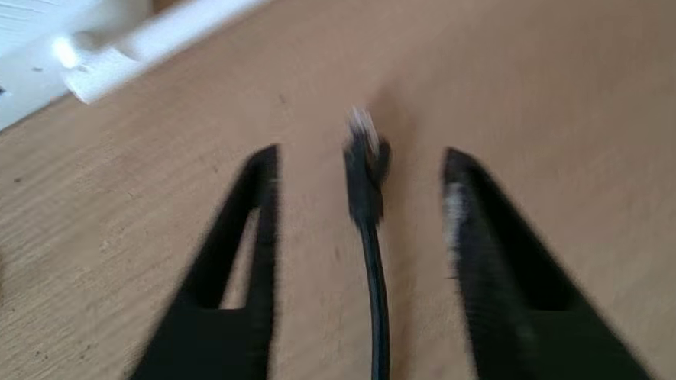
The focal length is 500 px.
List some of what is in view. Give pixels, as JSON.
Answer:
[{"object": "ethernet cable", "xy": [365, 184]}]

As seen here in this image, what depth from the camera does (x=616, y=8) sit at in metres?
0.190

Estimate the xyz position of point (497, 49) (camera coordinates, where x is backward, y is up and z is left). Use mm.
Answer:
(-189, 53, -60)

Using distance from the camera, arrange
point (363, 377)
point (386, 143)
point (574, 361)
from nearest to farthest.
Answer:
point (574, 361)
point (363, 377)
point (386, 143)

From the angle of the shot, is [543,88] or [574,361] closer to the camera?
[574,361]

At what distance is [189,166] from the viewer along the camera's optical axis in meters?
0.185

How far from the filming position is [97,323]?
170 mm

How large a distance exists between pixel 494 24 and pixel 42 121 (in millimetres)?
183

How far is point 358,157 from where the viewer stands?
0.177 meters

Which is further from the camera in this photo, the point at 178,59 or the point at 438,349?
the point at 178,59

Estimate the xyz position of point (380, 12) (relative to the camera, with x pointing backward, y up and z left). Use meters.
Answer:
(-0.198, 0.071, -0.017)

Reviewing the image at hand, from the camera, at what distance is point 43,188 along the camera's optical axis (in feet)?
0.612

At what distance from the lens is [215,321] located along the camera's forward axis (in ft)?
0.269

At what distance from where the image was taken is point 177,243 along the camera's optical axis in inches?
6.94

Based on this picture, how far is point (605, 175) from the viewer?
0.560ft

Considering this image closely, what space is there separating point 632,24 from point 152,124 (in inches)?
7.32

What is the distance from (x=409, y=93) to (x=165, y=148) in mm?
95

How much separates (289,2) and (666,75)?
144mm
